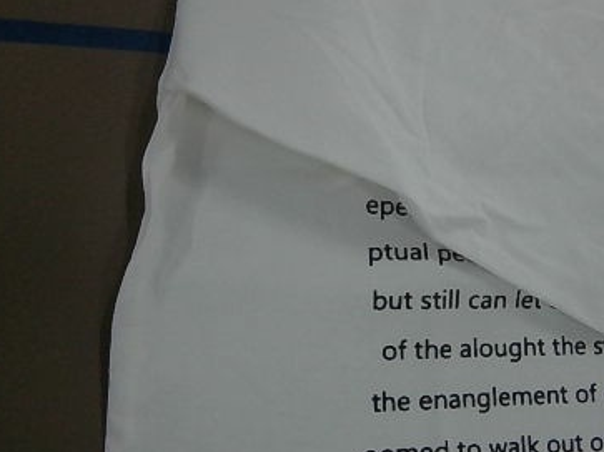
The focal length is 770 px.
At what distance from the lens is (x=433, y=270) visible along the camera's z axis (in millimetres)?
354

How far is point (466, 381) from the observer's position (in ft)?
1.143

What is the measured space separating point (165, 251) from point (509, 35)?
201 millimetres

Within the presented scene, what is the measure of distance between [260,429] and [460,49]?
0.669 feet

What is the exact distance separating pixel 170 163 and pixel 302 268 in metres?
0.072

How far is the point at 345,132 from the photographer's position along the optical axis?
0.358m

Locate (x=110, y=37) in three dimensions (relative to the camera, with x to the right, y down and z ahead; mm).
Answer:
(-82, -82, 347)

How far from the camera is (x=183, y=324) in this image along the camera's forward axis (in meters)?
0.330

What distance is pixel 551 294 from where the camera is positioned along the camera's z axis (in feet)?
1.181

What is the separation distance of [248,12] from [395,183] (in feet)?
0.339

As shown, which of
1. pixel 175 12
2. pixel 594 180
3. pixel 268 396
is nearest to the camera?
pixel 268 396

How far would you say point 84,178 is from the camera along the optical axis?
335mm

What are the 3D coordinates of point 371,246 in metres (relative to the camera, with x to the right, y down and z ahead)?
(0.032, 0.009, 0.351)

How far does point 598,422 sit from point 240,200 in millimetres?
198

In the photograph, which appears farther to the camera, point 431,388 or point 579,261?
point 579,261

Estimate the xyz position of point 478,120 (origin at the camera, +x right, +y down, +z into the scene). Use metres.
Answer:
(0.086, -0.052, 0.372)

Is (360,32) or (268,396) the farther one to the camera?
(360,32)

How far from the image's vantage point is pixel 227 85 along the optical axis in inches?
13.87

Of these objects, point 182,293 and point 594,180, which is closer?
point 182,293

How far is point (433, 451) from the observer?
339 mm

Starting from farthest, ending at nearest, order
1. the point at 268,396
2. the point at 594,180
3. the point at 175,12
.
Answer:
the point at 594,180 > the point at 175,12 > the point at 268,396

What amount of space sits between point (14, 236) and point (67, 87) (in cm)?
6.7

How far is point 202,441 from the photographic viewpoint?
32.2 cm
